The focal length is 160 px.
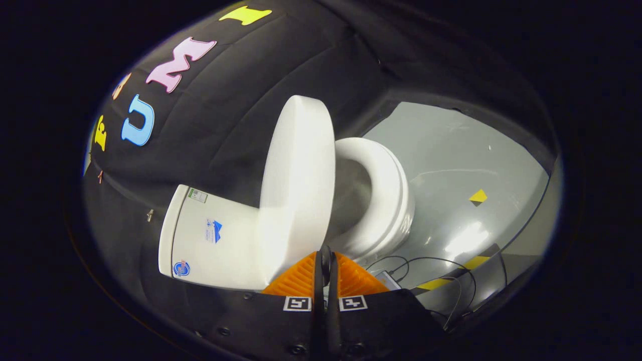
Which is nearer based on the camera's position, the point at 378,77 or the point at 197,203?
the point at 197,203

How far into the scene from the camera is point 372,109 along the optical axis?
84.2 cm

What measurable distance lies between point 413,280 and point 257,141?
0.95m

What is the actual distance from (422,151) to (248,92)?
0.80 metres

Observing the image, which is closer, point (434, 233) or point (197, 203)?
point (197, 203)

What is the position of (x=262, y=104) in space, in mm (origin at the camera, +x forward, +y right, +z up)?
(607, -279, 426)

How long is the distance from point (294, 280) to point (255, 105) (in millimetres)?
760

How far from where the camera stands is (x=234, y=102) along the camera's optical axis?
1.776 ft

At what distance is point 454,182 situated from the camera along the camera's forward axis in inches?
18.19

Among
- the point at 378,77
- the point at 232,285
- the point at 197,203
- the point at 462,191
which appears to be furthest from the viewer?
the point at 378,77

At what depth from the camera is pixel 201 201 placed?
0.40 metres

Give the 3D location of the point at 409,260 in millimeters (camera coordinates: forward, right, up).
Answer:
(455, 289, -287)

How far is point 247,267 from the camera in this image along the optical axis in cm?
35.1

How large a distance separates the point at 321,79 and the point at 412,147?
0.55 m

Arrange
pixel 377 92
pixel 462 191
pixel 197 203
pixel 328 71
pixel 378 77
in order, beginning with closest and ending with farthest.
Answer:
1. pixel 197 203
2. pixel 462 191
3. pixel 328 71
4. pixel 378 77
5. pixel 377 92

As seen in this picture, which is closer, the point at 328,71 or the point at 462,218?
the point at 462,218

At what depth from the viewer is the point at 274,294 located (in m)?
0.07

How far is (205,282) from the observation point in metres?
0.24

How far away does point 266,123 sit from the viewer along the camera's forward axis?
688 mm

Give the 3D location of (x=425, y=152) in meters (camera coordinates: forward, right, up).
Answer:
(0.586, 0.421, 0.167)

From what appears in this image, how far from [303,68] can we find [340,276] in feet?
2.66

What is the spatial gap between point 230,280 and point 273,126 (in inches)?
28.90

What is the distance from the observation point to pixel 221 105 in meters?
0.52
